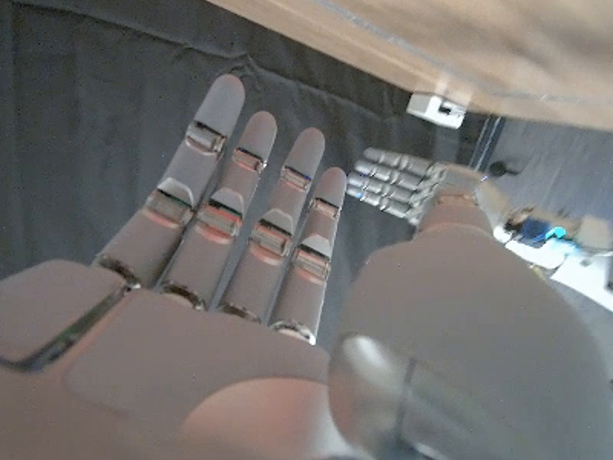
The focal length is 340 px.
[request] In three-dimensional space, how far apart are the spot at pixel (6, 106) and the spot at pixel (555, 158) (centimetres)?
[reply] 219.2 cm
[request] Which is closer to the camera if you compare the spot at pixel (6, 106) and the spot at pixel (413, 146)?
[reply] The spot at pixel (6, 106)
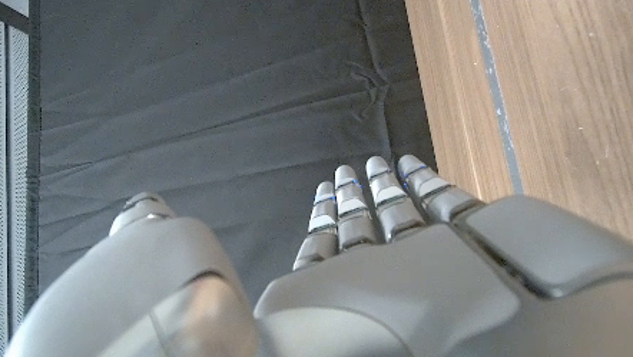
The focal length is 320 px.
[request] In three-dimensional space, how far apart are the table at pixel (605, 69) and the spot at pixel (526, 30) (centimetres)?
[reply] 8.0 cm
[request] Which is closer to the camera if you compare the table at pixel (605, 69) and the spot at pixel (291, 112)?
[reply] The table at pixel (605, 69)
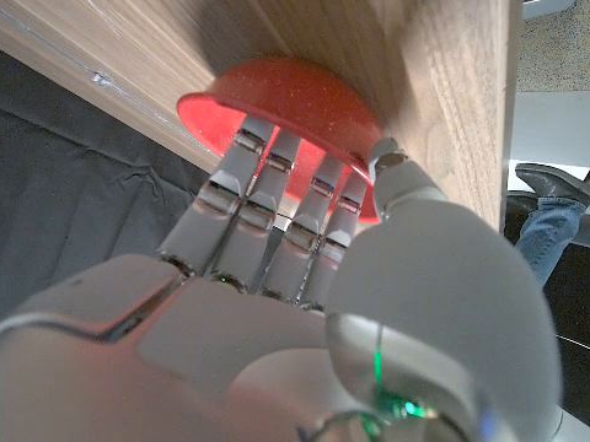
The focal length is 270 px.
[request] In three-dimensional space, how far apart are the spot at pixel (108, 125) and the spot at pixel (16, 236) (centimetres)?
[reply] 27.6 cm
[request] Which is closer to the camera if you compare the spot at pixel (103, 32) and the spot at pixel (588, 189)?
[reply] The spot at pixel (103, 32)
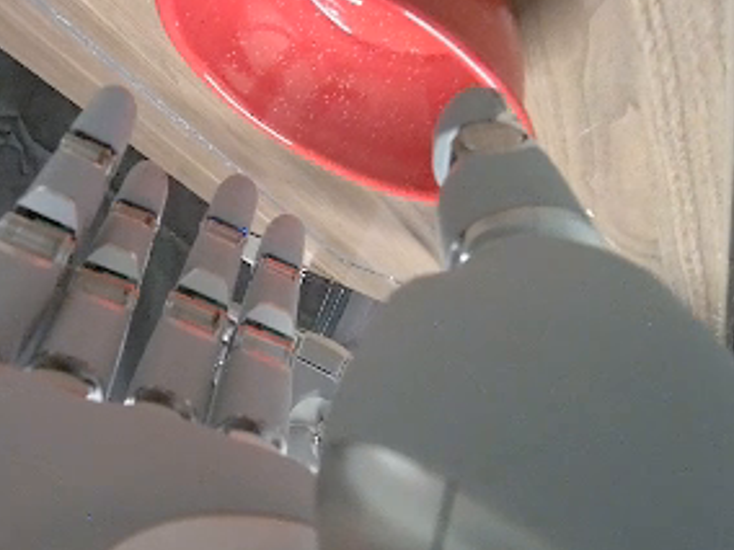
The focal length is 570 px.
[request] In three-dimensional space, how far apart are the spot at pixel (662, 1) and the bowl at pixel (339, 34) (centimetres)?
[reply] 13.4 cm
